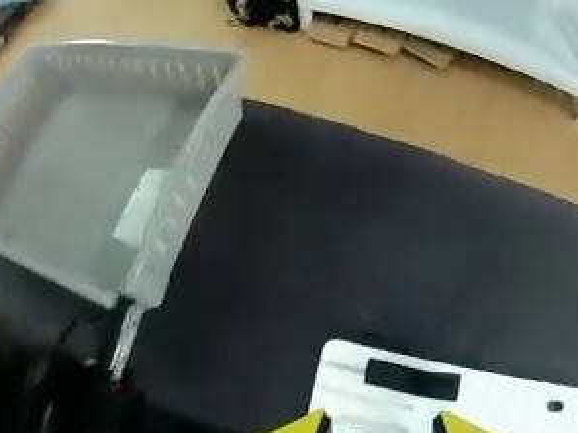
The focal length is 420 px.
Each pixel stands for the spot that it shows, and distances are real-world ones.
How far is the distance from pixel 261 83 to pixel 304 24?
0.310 m

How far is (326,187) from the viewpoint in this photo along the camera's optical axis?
0.380m

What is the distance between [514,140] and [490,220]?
1067mm

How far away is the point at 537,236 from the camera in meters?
0.334

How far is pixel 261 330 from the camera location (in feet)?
1.086

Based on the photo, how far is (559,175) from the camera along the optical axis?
114.4 centimetres

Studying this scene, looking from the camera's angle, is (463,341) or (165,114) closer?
(463,341)

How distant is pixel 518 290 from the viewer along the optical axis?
31.5 centimetres

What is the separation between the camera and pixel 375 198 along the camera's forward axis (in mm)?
369

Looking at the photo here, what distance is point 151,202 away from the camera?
39.8 cm

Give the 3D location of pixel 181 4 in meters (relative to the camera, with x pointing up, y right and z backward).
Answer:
(0.977, -0.551, -1.713)

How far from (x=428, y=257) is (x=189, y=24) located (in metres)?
1.667

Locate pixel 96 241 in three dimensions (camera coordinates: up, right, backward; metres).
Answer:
(-0.019, -0.199, -0.393)

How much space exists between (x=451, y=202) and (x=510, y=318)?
0.118 m

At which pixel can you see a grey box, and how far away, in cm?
(89,153), 43.9 cm

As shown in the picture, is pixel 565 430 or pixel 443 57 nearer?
pixel 565 430

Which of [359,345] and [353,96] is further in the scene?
[353,96]

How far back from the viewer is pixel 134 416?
0.432 ft
